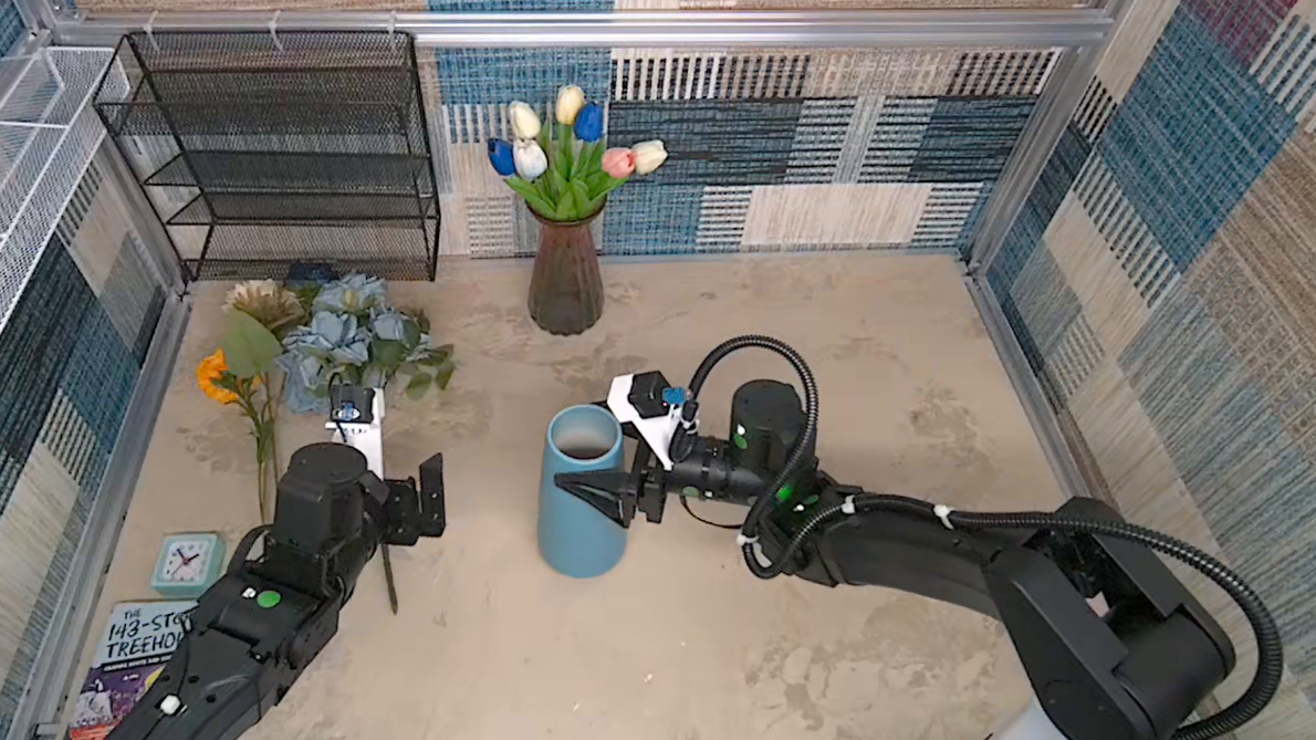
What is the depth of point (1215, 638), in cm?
48.0
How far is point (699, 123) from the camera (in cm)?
112.0
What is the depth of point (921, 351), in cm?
114.5
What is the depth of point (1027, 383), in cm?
116.3
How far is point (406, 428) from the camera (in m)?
1.049
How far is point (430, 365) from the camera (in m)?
1.073
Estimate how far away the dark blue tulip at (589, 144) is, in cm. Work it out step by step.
Physical size: about 10.8 cm
Edge pixels: (589, 100), (589, 188)
Apparent size = 188 - 100 = 88 px
Focal length: about 840 px
Depth = focal length * physical size / apparent size = 840 * 10.8 / 88 = 103.1 cm
